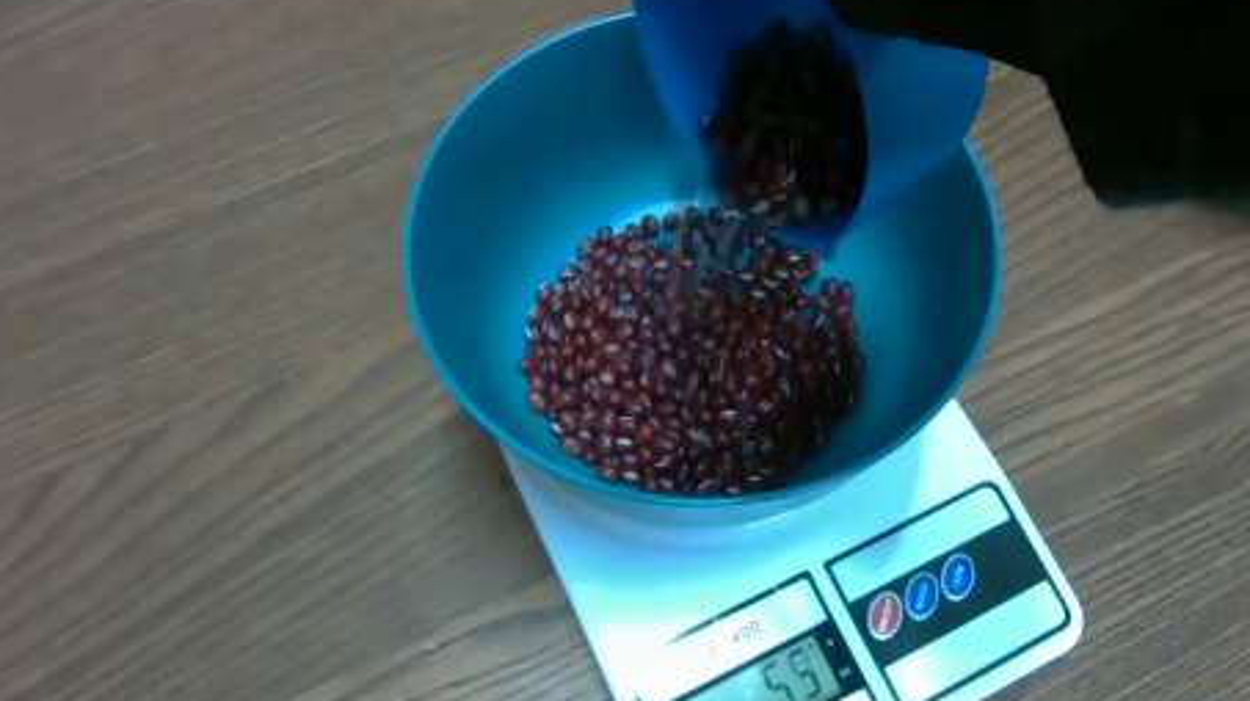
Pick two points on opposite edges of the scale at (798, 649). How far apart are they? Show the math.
Physical span ≈ 15.0 cm
Edge pixels: (596, 657), (998, 468)
Apparent span = √((998 − 596)² + (657 − 468)²) = 444 px
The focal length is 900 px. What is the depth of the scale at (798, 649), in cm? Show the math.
Distance = focal length × physical span ÷ apparent span = 900 × 15.0 ÷ 444 = 30.4 cm
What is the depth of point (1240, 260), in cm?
37.7
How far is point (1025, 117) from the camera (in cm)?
40.3
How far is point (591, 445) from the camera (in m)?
0.281
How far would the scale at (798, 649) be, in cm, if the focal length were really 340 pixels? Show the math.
Distance = focal length × physical span ÷ apparent span = 340 × 15.0 ÷ 444 = 11.5 cm
